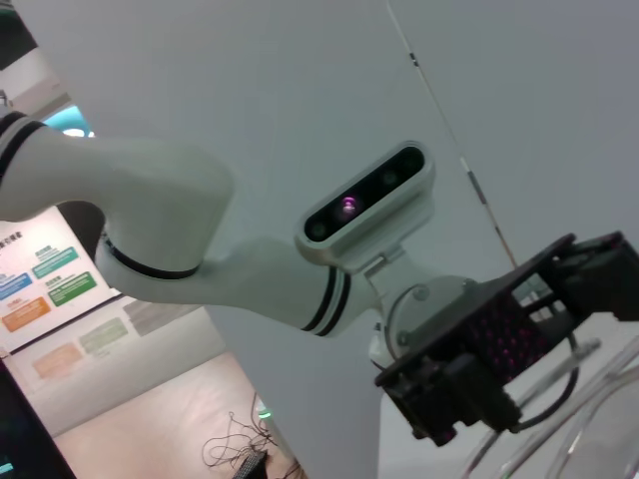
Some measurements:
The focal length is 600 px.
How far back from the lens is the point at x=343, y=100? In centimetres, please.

67.5

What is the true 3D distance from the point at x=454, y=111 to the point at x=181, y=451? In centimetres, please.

165.3

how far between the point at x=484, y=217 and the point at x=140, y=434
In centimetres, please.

188.1

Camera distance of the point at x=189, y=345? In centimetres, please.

254.2

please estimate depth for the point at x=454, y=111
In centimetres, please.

67.8

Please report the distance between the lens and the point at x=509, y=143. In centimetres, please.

68.8

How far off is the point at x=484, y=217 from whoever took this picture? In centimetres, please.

71.4

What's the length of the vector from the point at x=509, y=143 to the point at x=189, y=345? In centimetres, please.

208.5

